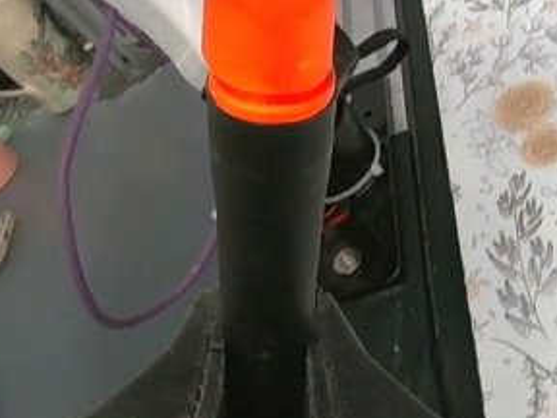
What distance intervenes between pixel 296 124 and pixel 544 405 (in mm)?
324

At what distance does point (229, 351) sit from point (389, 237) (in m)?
0.380

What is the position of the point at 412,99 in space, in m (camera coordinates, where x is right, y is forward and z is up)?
(0.098, 0.553, 0.079)

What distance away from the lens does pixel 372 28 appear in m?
0.629

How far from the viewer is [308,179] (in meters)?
0.099

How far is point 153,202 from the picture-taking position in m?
0.657

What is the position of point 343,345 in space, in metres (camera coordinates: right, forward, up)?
(0.009, 0.110, -0.020)

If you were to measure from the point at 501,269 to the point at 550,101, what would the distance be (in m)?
0.123

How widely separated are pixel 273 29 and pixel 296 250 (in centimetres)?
3.3

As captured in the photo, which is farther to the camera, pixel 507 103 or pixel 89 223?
pixel 89 223

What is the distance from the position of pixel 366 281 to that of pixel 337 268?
0.98 inches

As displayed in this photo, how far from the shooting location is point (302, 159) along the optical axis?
9.7 cm

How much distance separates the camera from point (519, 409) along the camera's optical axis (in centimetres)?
37.6

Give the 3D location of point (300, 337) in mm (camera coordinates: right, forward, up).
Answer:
(3, 115, -19)

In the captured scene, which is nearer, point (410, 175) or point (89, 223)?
point (410, 175)

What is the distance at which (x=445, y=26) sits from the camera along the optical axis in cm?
57.8

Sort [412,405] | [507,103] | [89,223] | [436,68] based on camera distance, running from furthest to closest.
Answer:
[89,223], [436,68], [507,103], [412,405]

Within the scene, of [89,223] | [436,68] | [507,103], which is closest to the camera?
[507,103]

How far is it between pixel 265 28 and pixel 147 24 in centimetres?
35.9

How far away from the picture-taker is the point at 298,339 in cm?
11.5

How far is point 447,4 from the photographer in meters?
0.590

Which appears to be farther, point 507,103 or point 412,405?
point 507,103

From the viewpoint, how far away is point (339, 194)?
1.658 feet
